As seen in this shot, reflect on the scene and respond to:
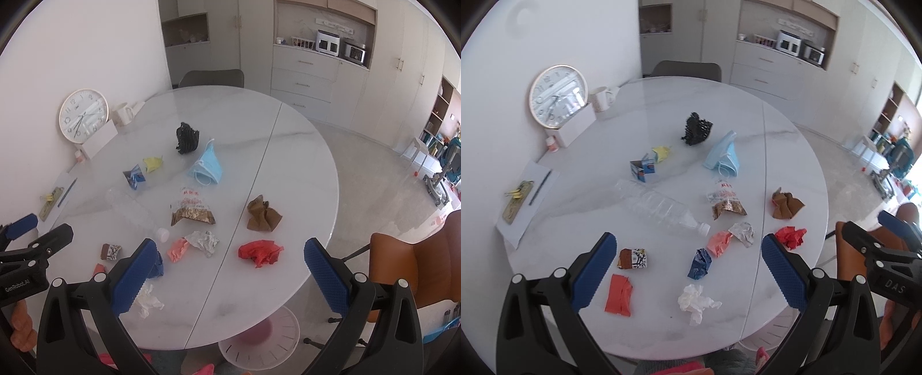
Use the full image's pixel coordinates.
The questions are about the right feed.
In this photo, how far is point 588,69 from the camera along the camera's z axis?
595 mm

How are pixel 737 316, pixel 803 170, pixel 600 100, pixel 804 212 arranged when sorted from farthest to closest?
pixel 600 100 → pixel 803 170 → pixel 804 212 → pixel 737 316

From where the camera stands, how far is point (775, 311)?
0.274m

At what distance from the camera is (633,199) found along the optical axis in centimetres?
42.0

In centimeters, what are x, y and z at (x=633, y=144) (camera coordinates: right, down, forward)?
(-18.0, -14.7, 55.1)

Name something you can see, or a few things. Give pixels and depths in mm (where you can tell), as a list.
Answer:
- clear plastic bottle [662,208]
- crumpled white tissue [695,302]: 293 mm
- black mesh scrap [695,130]
- light blue face mask [724,155]: 429 mm
- crumpled red paper [790,237]: 339 mm
- crumpled blue wrapper [699,264]: 334 mm

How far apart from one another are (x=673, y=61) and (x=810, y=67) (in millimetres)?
1722

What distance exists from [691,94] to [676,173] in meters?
0.520

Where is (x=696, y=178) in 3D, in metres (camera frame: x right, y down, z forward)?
(0.023, -0.028, 0.474)

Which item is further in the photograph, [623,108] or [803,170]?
[623,108]

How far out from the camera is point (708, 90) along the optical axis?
2.734 feet

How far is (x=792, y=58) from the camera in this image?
1.386 meters

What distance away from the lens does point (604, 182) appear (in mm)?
456

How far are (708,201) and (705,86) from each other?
2.418 feet

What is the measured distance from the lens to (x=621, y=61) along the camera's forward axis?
31.19 inches

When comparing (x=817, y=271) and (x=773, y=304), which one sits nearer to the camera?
(x=817, y=271)

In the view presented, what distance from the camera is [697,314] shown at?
27.9cm

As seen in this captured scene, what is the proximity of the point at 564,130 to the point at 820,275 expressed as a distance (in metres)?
0.722
